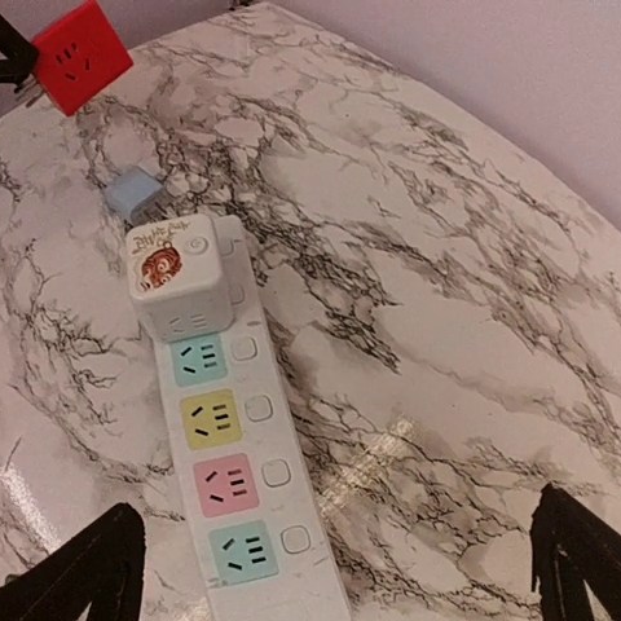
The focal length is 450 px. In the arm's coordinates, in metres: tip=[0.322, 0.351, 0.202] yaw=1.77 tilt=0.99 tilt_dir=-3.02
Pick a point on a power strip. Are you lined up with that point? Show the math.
Power strip: at (264, 550)
Going straight down, the gripper lands at: (301, 541)
Offset right in the image: about -0.021 m
Offset up in the image: about -0.006 m
Image right, in the arm's axes = (cos(yaw), sin(yaw)) = (cos(1.77), sin(1.77)) = (-0.198, 0.980)
Image up, in the arm's axes = (-sin(yaw), cos(yaw)) = (-0.980, -0.198)
Move = offset right * image right + offset up * image up = -0.021 * (-0.198, 0.980) + (-0.006) * (-0.980, -0.198) = (0.010, -0.019) m
Goal = tip + move = (0.322, 0.351) + (0.010, -0.019) = (0.332, 0.332) m
Length of the move = sqrt(0.010^2 + (-0.019)^2) = 0.021 m
Lined up (within 0.02 m)? 0.021 >= 0.02, so no
